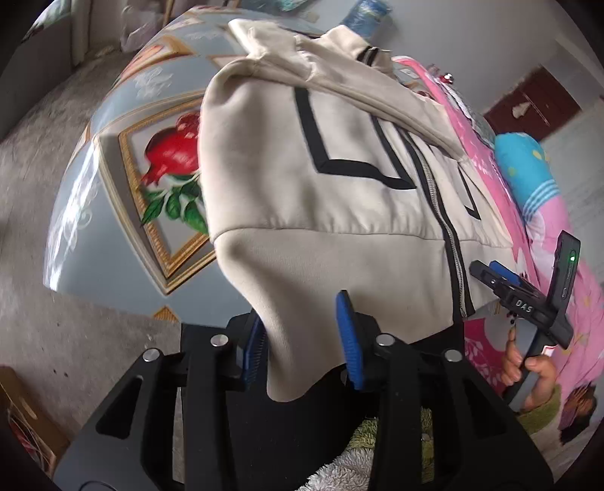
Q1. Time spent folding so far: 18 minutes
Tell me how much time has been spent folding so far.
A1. 18 minutes

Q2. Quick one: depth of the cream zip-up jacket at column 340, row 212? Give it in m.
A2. 0.152

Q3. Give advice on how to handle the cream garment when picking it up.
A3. Grip a good fold of the fabric and lift slowly so it doesn't snag or drag.

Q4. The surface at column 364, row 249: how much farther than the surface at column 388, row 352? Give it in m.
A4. 0.079

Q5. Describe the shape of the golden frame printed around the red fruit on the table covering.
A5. Four-sided, like a diamond or rectangle.

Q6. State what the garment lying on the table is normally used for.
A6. It is worn on the upper body for warmth.

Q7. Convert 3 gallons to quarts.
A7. 12 quarts

